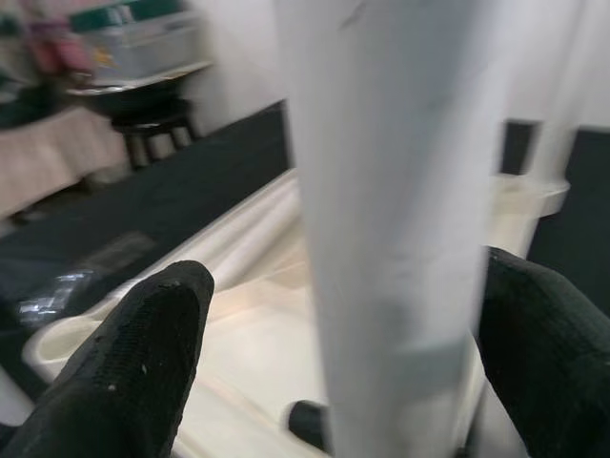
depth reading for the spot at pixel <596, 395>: 3 in.
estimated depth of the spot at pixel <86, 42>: 33 in.
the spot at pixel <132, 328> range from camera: 3 in.
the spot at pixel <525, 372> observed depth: 3 in.
